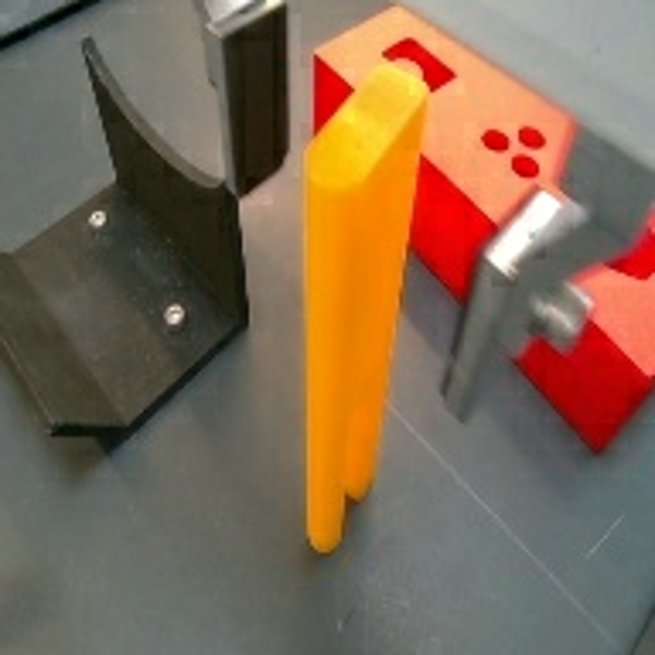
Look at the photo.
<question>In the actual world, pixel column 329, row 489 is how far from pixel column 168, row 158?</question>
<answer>Best guess: 15.0 centimetres.</answer>
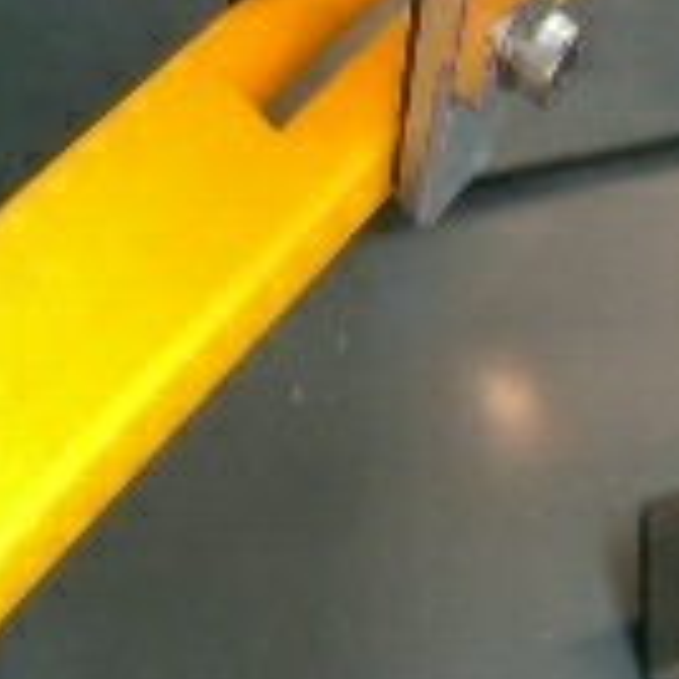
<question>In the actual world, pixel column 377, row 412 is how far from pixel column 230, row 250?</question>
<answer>Best guess: 17.0 centimetres.</answer>
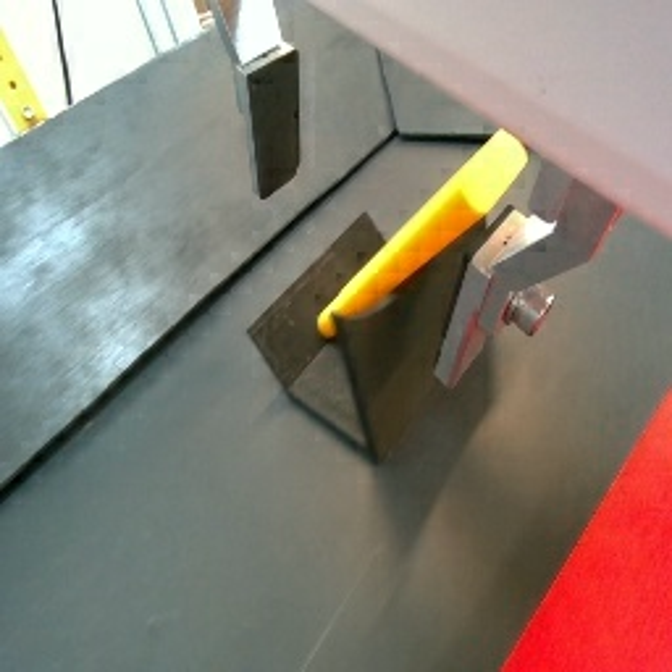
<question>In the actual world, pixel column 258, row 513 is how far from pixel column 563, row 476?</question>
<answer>Best guess: 15.2 centimetres.</answer>
